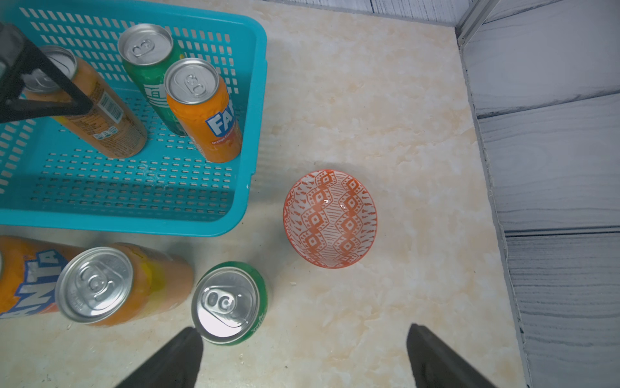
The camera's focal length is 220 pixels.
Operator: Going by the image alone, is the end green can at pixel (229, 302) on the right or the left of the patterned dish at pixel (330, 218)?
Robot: left
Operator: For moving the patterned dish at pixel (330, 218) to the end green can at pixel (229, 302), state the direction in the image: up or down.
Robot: down
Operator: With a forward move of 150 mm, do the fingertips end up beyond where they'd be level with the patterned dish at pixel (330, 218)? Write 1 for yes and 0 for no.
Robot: 0
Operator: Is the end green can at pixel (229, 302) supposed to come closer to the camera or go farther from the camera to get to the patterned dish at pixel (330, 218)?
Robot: farther
